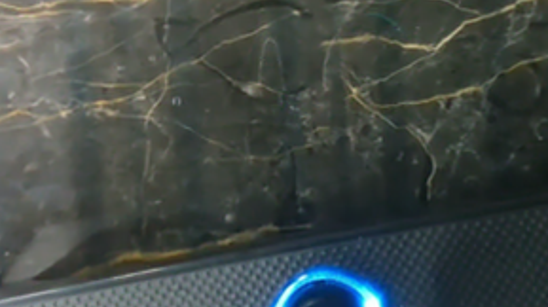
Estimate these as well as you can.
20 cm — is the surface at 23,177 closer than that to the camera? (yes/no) No
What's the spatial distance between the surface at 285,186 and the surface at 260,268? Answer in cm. 6
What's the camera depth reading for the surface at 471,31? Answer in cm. 31
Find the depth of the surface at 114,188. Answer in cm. 33
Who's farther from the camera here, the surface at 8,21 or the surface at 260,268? surface at 8,21
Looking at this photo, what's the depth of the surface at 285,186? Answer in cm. 33
